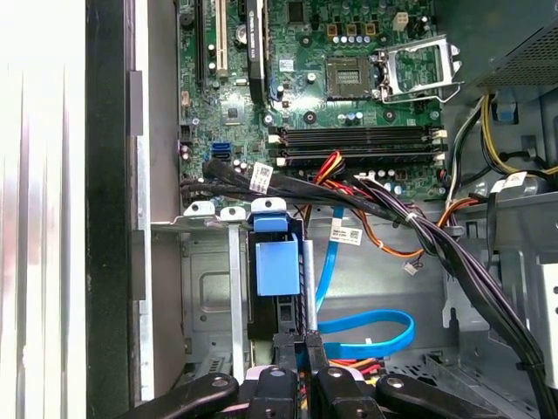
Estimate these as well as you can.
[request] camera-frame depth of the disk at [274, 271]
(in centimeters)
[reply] The camera is 16.9 cm from the disk at [274, 271].
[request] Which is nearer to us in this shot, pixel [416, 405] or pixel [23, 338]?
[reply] That would be pixel [416, 405].
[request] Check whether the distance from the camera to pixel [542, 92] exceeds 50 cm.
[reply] No.
